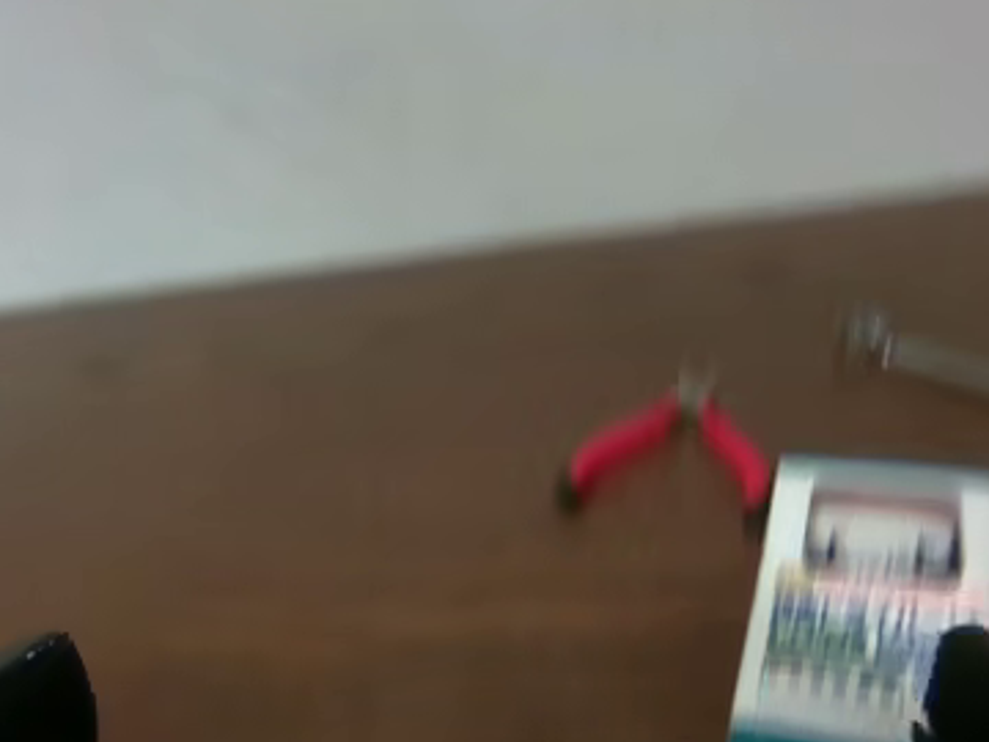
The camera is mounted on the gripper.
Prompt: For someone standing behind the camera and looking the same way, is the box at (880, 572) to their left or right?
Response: Right

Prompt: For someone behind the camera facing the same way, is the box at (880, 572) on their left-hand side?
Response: No

